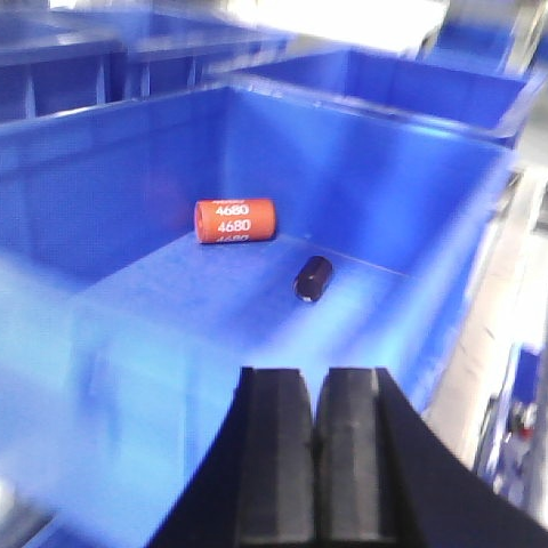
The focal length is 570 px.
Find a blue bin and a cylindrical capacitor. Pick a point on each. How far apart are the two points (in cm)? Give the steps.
Blue bin: at (86, 170), depth ~ 45.4 cm
Cylindrical capacitor: at (314, 280), depth ~ 53.2 cm
Difference in the image plane ~ 20.3 cm
Depth difference = 53.2 - 45.4 = 7.8 cm
Total distance = sqrt(difference in the image plane**2 + depth difference**2) = sqrt(20.3**2 + 7.8**2) = 21.7 cm
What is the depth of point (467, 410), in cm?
39.9
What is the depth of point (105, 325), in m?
0.205
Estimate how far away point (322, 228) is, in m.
0.612
